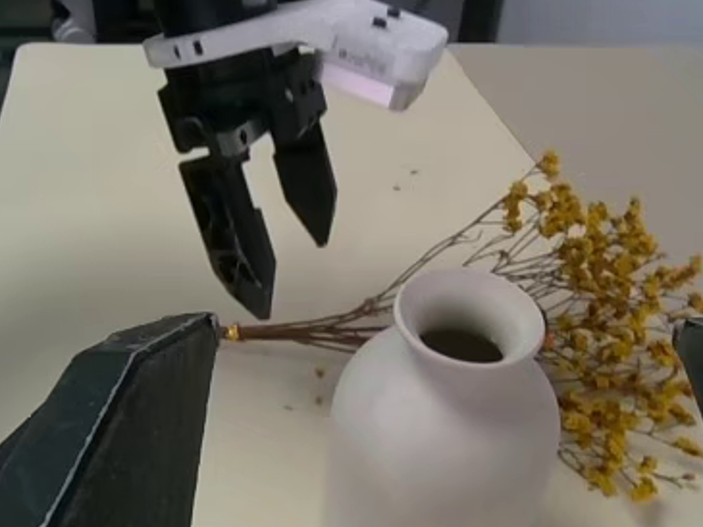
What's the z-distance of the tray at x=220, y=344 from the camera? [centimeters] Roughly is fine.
not in view
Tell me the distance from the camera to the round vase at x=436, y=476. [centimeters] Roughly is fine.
23
